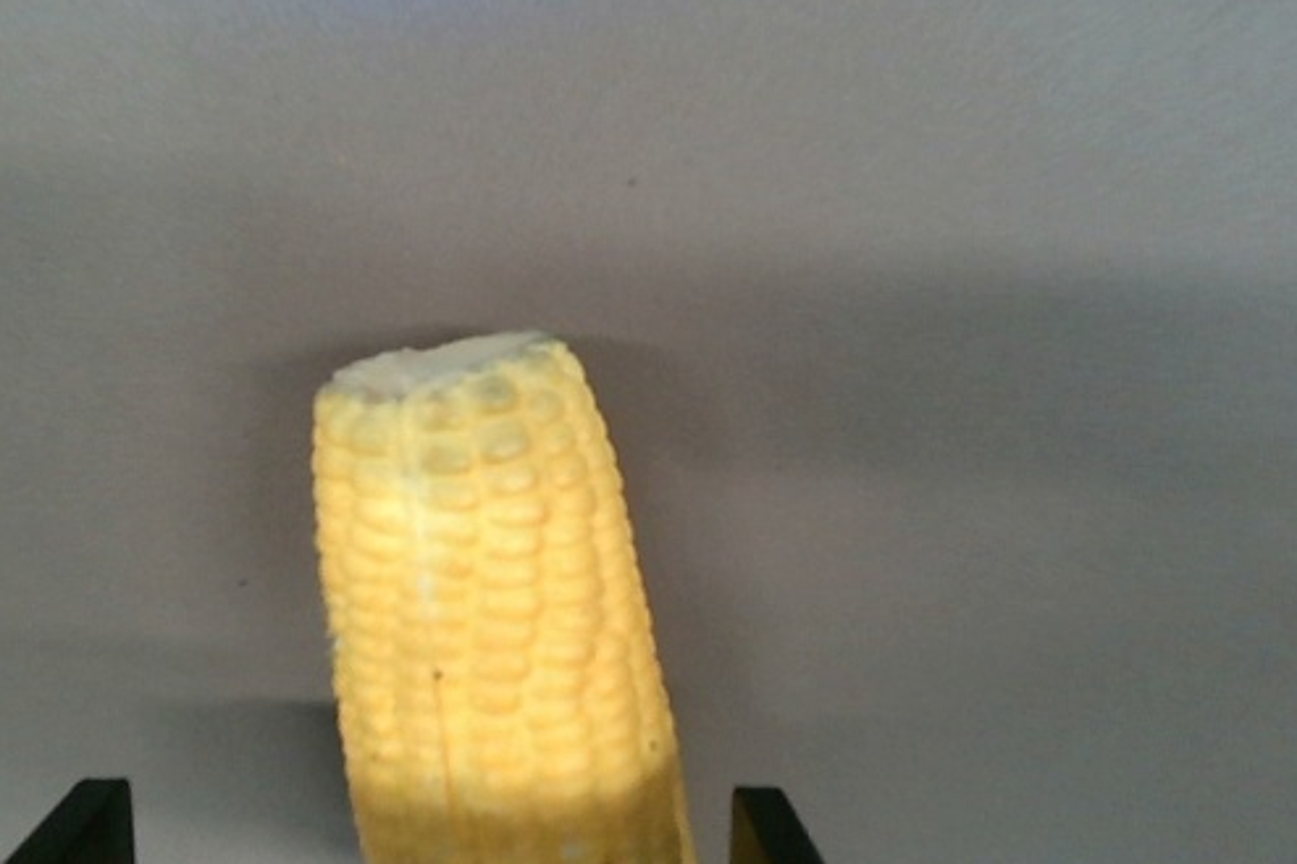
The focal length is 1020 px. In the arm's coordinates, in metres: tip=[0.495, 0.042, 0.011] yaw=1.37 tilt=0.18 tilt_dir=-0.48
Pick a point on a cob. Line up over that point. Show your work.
Cob: pixel (489, 670)
Spot straight below the gripper: (441, 810)
Gap right in the picture ≈ 0.010 m
Gap up in the picture ≈ 0.042 m
Picture right, in the arm's axes = (cos(yaw), sin(yaw)) = (cos(1.37), sin(1.37)) = (0.199, 0.980)
Picture up, in the arm's axes = (-sin(yaw), cos(yaw)) = (-0.980, 0.199)
Move = gap right × picture right + gap up × picture up = 0.010 × (0.199, 0.980) + 0.042 × (-0.980, 0.199) = (-0.039, 0.018) m
New position = tip + move = (0.495, 0.042) + (-0.039, 0.018) = (0.456, 0.060) m
Length of the move = √((-0.039)² + 0.018²) = 0.043 m
Lined up before moving (within 0.02 m)? 0.043 ≥ 0.02, so no
